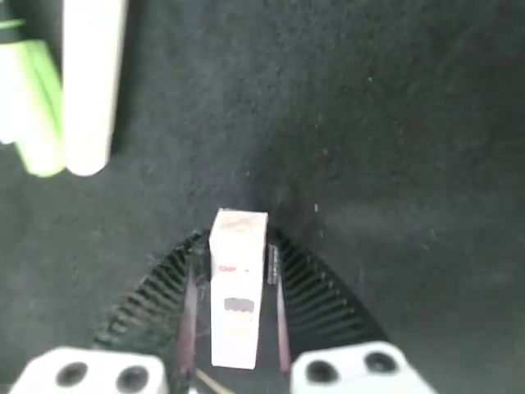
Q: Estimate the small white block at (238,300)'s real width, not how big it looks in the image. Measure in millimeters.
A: 17 mm.
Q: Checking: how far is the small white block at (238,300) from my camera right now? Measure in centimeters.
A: 12.7 cm.
